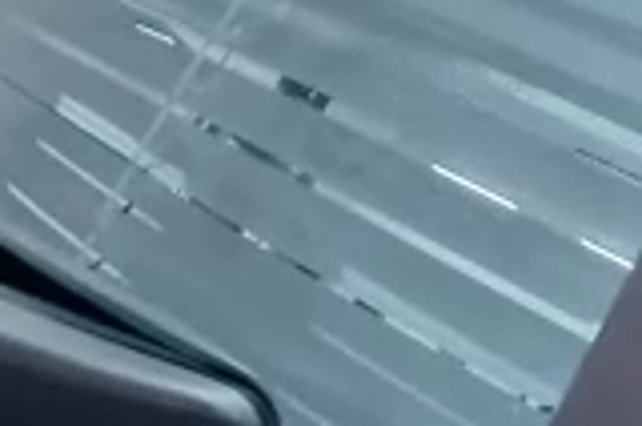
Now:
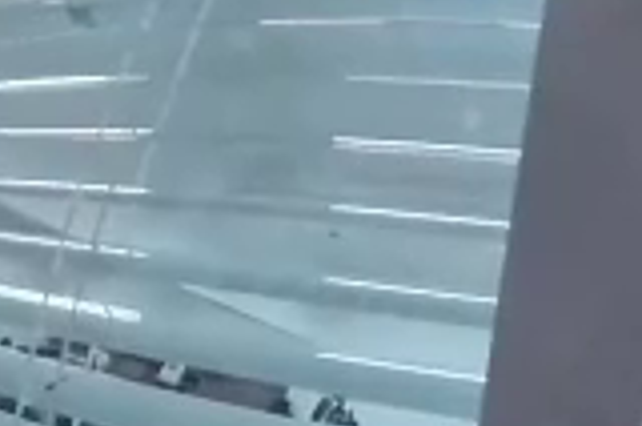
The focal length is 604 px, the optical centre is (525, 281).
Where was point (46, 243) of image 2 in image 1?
[165, 46]
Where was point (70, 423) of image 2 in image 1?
[139, 226]
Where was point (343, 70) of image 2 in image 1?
out of view
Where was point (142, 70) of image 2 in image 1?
out of view
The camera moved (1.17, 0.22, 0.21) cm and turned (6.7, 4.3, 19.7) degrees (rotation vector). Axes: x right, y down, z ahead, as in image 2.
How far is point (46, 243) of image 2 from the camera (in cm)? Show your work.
Same point in image 1: (165, 46)
Lens distortion: too large to triangulate
Depth ~ 18.6 cm
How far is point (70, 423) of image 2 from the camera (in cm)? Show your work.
Same point in image 1: (139, 226)
Lens distortion: too large to triangulate
Depth ~ 16.7 cm
